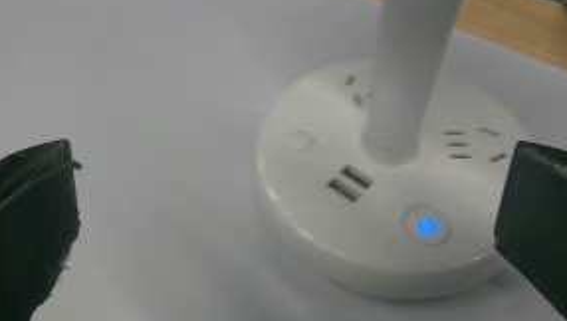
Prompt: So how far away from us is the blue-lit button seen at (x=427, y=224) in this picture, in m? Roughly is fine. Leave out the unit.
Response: 0.17

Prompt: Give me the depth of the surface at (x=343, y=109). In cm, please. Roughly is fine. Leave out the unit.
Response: 20

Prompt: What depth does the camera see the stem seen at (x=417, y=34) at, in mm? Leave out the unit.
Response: 136

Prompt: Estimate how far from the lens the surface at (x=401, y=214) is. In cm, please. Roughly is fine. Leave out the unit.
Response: 17

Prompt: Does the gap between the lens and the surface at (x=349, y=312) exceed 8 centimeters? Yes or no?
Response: Yes.

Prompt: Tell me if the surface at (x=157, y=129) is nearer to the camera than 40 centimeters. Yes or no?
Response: Yes.

